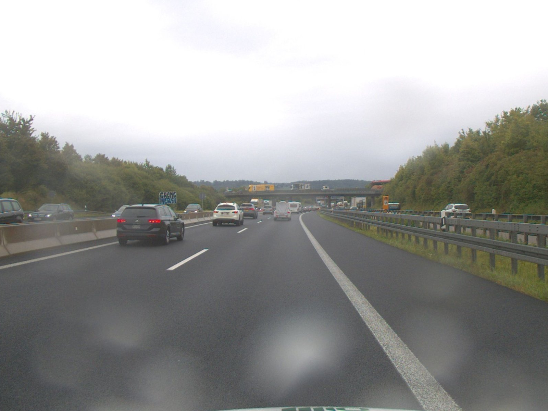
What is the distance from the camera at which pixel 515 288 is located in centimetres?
1048

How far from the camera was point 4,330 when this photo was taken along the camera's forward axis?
22.3ft

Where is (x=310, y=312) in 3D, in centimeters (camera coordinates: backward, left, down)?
(-800, -53, 148)

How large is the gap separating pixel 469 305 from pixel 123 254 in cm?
1132

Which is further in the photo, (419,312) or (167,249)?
(167,249)

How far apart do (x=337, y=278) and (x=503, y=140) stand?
5547cm

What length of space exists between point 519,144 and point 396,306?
5774 centimetres

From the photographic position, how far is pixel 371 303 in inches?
343

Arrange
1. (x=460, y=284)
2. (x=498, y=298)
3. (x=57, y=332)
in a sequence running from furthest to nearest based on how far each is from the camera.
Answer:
(x=460, y=284) > (x=498, y=298) > (x=57, y=332)

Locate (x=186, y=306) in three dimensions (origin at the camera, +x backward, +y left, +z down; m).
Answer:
(-8.45, 1.33, 1.46)

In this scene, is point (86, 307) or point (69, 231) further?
point (69, 231)

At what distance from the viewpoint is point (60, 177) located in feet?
253

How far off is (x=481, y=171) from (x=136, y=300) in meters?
58.9

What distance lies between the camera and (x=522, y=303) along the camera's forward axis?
28.6 feet

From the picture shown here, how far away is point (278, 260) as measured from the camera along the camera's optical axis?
1566 cm

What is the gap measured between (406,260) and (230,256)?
523cm

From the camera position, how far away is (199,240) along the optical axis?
79.5ft

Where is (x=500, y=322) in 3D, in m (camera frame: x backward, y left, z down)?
(-7.31, -3.04, 1.50)

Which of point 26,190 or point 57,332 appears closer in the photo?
point 57,332

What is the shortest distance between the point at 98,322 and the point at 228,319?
169 cm

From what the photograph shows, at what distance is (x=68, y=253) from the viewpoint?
56.3 ft

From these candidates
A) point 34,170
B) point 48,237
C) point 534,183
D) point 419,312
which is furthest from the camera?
point 34,170

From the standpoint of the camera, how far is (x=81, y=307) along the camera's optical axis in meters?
8.30
